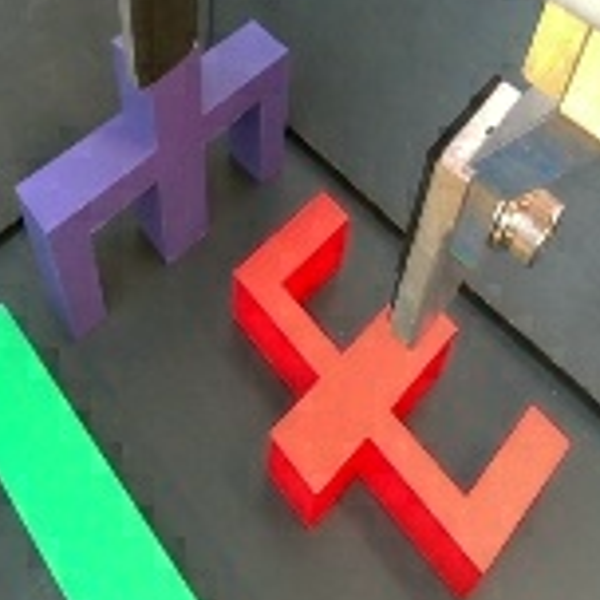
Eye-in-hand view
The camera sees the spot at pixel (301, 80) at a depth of 40.2 centimeters.
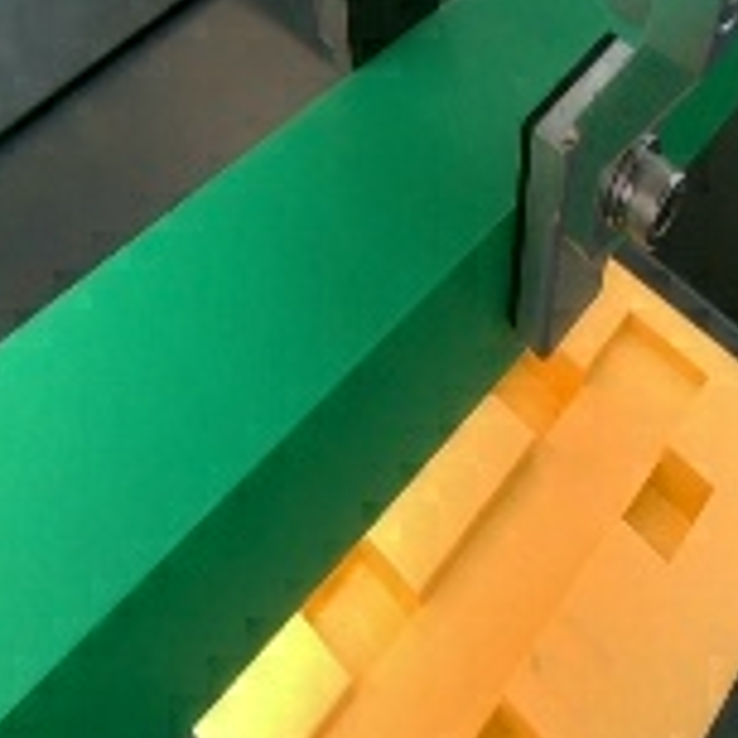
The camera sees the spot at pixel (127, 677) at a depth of 9.7 centimeters.
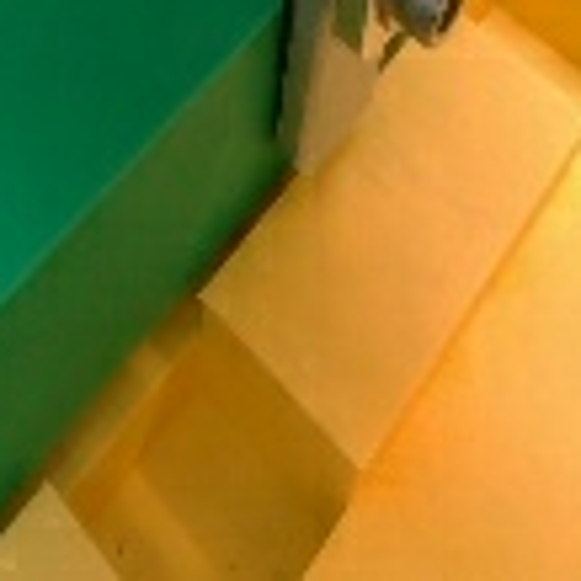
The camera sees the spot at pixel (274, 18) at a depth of 12.0 centimeters.
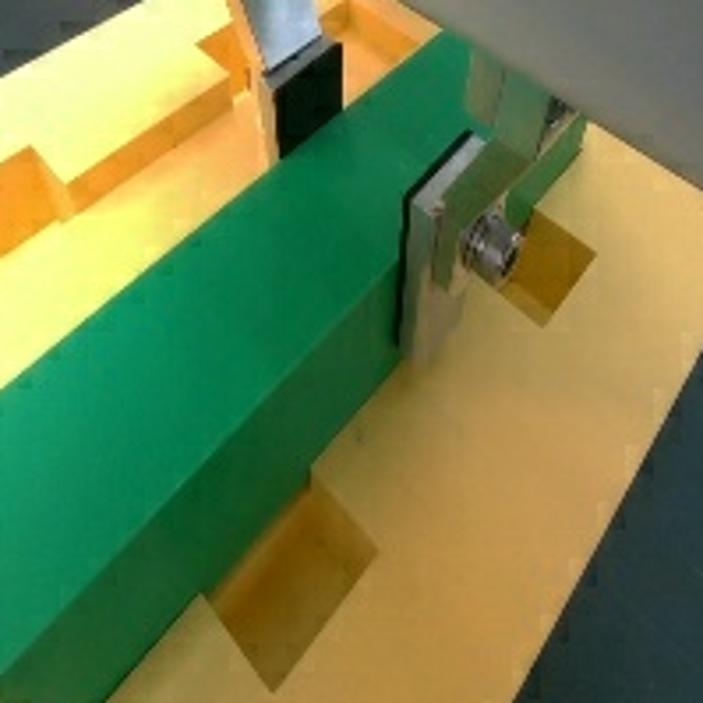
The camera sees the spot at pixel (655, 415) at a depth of 14.5 centimeters.
